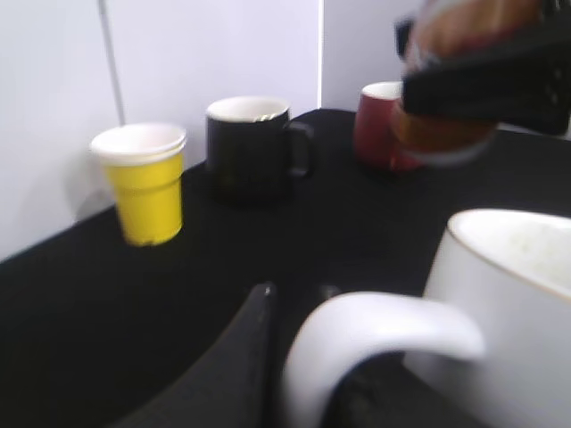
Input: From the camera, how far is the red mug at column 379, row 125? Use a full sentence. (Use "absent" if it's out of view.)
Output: From the viewpoint of this photo, the red mug at column 379, row 125 is 47.4 cm away.
